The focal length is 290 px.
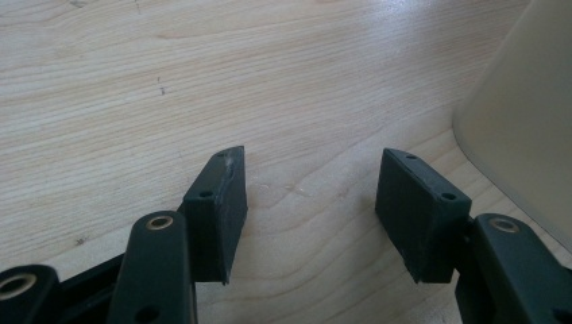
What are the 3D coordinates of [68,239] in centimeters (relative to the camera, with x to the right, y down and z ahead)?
(-7.6, 2.7, 10.1)

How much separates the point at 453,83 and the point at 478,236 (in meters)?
0.10

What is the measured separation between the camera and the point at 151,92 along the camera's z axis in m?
0.13

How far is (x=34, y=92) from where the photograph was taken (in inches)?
5.23

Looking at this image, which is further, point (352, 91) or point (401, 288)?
point (352, 91)

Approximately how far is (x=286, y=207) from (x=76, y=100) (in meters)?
0.11

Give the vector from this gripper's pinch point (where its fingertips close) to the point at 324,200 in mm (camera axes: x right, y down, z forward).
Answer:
(4, 8, -2)

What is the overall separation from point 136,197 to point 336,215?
7.5 centimetres

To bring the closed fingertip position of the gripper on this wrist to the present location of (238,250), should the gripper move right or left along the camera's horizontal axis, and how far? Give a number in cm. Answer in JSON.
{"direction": "left", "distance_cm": 2.7}

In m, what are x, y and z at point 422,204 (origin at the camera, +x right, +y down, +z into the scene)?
(0.035, 0.011, 0.074)

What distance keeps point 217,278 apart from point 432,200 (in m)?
0.06

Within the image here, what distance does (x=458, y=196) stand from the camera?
0.227 feet

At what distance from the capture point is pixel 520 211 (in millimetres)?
111

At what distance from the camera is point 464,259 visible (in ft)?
0.23

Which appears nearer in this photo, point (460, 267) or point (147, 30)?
point (460, 267)

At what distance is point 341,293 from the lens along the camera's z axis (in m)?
0.10

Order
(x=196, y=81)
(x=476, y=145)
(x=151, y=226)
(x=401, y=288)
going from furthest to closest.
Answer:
1. (x=196, y=81)
2. (x=476, y=145)
3. (x=401, y=288)
4. (x=151, y=226)

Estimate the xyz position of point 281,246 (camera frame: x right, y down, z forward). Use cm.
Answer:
(-0.1, 3.0, 10.2)

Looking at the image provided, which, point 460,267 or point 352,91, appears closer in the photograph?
point 460,267

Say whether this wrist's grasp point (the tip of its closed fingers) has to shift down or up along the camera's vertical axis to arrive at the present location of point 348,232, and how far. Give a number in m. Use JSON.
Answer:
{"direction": "down", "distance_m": 0.019}

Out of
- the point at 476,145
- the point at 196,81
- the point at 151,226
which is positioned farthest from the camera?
the point at 196,81

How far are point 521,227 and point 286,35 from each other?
132 mm

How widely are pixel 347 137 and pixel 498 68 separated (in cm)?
5.8

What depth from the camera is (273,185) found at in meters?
0.11

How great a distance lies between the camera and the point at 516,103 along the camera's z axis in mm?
98

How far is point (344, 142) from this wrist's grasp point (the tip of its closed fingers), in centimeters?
2.3

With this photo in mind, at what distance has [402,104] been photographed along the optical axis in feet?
0.44
